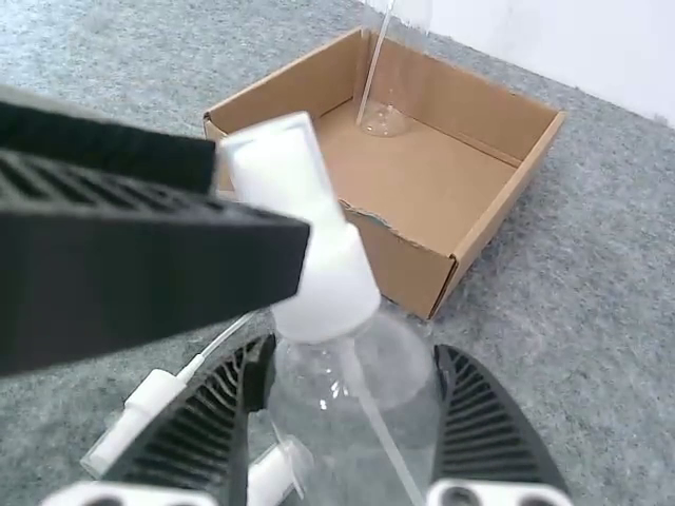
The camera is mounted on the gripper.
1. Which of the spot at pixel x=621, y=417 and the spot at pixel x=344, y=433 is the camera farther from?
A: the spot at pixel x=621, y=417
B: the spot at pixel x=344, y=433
A
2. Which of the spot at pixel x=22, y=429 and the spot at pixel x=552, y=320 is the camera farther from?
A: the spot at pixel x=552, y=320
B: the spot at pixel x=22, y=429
A
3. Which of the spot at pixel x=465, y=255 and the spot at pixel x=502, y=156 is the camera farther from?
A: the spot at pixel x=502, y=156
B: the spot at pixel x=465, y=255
A
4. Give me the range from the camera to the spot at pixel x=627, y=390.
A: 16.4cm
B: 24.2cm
B
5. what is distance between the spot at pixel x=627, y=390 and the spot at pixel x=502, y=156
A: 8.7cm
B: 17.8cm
B
